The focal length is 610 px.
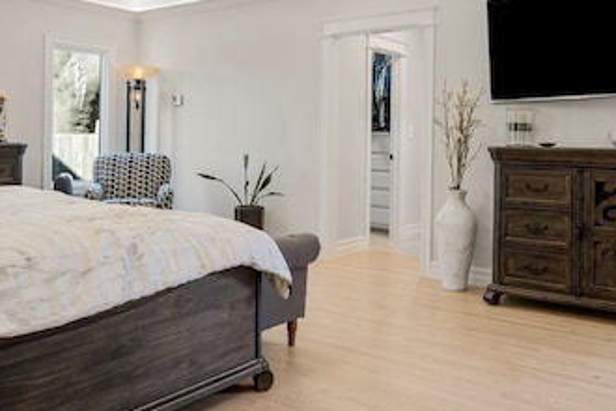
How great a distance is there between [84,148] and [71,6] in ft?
4.97

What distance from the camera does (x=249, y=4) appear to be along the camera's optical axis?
601 cm

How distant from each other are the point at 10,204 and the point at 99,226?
1.12m

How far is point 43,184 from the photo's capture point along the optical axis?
20.3 feet

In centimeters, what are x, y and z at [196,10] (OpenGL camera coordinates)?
(-120, 211, -639)

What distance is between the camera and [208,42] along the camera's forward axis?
638 cm

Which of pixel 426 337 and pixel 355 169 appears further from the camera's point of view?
pixel 355 169

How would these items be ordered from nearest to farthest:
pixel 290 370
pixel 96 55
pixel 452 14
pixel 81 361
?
pixel 81 361
pixel 290 370
pixel 452 14
pixel 96 55

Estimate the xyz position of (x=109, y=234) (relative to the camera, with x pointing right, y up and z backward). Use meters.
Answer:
(-0.71, -0.10, -2.24)

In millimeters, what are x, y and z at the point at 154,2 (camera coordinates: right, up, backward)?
(-1758, 2317, -6769)

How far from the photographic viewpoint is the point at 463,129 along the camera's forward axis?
4.65 m

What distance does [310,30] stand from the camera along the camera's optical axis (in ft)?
18.4

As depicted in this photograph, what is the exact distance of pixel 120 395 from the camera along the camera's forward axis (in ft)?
7.54

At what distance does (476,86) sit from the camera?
4.67 metres

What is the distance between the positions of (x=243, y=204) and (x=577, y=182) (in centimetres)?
337

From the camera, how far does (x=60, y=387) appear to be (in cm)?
210

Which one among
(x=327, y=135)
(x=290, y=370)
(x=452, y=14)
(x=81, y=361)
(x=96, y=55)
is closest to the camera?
(x=81, y=361)

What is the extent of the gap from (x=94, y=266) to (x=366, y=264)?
3.75 meters

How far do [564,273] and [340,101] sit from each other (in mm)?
2740

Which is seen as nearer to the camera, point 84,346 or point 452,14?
point 84,346

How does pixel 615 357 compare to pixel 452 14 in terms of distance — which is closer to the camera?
pixel 615 357

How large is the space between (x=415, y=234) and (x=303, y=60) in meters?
2.55

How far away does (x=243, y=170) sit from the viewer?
6.28 metres
